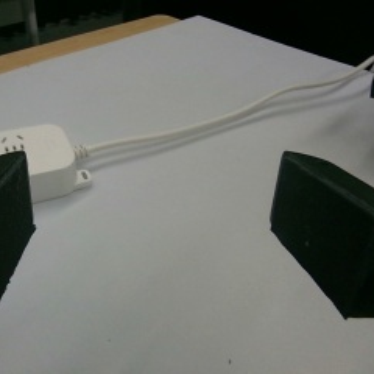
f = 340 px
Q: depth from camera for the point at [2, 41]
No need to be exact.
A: From the lens, the point at [2, 41] is about 229 cm away.
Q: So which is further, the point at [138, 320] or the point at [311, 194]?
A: Of the point at [138, 320] and the point at [311, 194], the more remote from the camera is the point at [138, 320].
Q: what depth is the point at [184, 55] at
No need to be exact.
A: The distance between the lens and the point at [184, 55] is 55 cm.
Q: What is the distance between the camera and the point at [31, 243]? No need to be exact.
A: The camera is separated from the point at [31, 243] by 24 cm.
